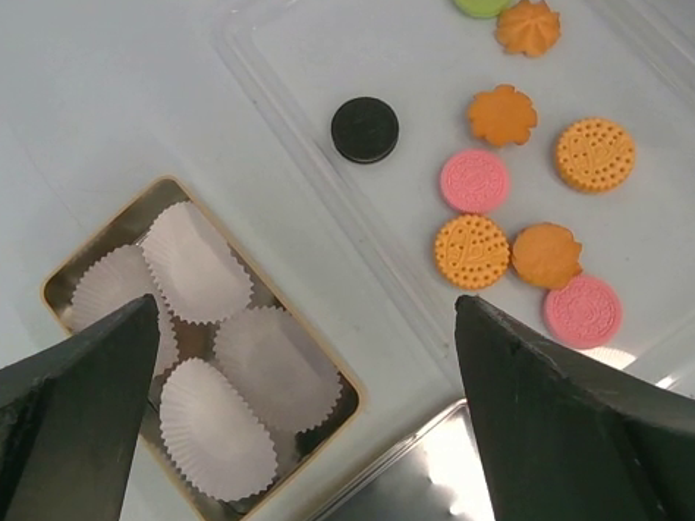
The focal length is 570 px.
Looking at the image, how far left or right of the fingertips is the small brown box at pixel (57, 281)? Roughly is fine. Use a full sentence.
Seen from the wrist camera, the small brown box is offset from the fingertips by 16 cm left.
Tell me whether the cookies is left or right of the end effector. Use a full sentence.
The cookies are positioned to the gripper's right.
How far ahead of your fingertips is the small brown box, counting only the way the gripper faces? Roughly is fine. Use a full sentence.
The forward offset of the small brown box from the gripper's fingertips along the gripper's pointing direction is 13 cm.
